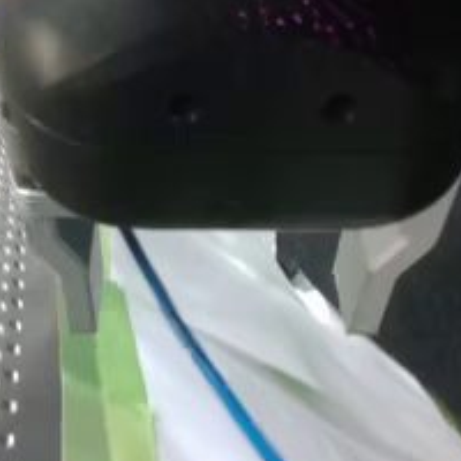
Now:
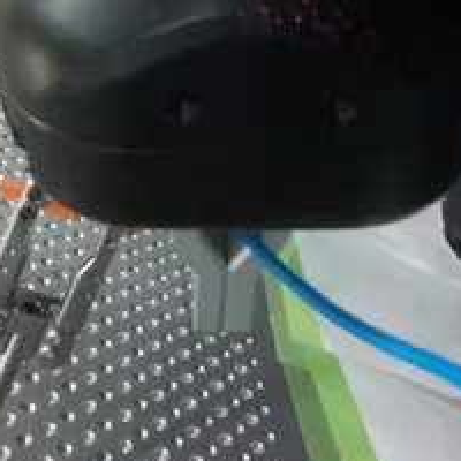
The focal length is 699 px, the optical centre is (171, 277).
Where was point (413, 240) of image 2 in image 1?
[241, 249]
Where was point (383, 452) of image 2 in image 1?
[152, 373]
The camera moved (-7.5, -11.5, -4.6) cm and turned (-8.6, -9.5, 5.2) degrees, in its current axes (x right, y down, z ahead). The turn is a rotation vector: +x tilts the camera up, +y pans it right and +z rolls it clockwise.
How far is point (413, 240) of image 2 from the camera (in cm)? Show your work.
Same point in image 1: (241, 249)
Lens distortion: small
Corrected for the turn = (241, 249) rotated by (8.6, 9.5, -5.2) degrees = (356, 128)
Disparity in y = 128 − 240 = -112 px
Pixels from centre = 128 − 277 = -149 px
Depth = (focal length × move down − pixels from centre × move ahead) ÷ disparity = (699 × (-11.5) − (-149) × (-4.6)) ÷ (-112) = (-8038.5 − 685.4) ÷ (-112) = -8723.9 ÷ (-112) = 77.9 cm
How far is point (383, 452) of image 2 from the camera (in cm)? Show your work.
Same point in image 1: (152, 373)
Lens distortion: small
Corrected for the turn = (152, 373) rotated by (8.6, 9.5, -5.2) degrees = (272, 264)
Disparity in y = 264 − 452 = -188 px
Pixels from centre = 264 − 277 = -13 px
Depth = (focal length × move down − pixels from centre × move ahead) ÷ disparity = (699 × (-11.5) − (-13) × (-4.6)) ÷ (-188) = (-8038.5 − 59.8) ÷ (-188) = -8098.3 ÷ (-188) = 43.1 cm
